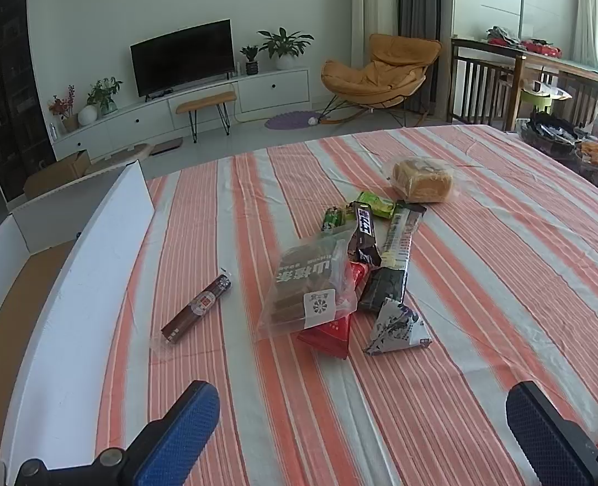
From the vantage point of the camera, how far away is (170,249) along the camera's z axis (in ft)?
1.481

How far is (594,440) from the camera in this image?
0.534 ft

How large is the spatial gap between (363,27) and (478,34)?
3.060 feet

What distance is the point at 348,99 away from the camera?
2.011m

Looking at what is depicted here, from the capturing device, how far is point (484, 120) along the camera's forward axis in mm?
1989

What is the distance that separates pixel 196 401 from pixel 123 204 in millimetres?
409

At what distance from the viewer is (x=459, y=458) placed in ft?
0.610

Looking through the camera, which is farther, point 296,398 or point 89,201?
point 89,201

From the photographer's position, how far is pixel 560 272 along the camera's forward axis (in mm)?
318

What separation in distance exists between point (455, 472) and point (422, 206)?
35.3cm

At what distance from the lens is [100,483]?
0.053m

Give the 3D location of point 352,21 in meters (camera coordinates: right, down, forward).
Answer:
(0.353, -1.903, 2.430)

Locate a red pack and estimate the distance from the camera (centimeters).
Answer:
(328, 333), 27.5 centimeters

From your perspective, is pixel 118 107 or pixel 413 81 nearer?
pixel 413 81

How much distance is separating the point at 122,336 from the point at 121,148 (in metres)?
2.830

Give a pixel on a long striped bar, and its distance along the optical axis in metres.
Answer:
(395, 247), 0.367 metres

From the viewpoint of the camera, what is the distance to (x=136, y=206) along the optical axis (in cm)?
47.1

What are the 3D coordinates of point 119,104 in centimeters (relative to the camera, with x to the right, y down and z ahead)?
(-164.1, -126.1, 256.2)

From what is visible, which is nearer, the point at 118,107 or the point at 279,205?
the point at 279,205
